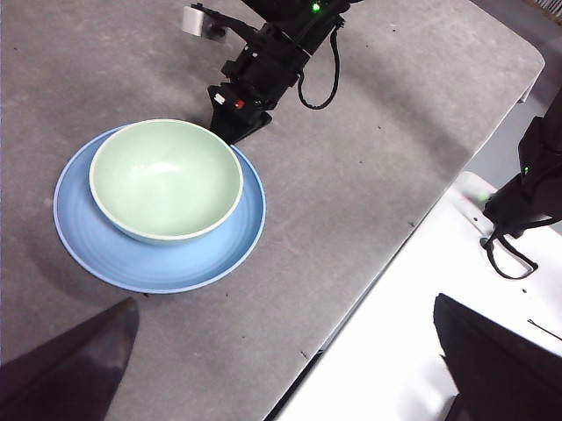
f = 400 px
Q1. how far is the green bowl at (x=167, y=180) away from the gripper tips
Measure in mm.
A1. 336

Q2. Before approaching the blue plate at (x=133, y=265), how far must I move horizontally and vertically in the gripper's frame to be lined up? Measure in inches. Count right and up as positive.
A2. (-5.7, -4.2)

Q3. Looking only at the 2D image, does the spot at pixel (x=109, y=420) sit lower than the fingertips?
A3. yes

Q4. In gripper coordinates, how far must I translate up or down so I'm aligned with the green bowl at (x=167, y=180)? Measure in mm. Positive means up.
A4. -48

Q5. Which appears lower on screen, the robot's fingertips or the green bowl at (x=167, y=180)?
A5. the robot's fingertips

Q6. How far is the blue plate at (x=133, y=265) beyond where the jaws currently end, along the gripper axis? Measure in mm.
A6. 227

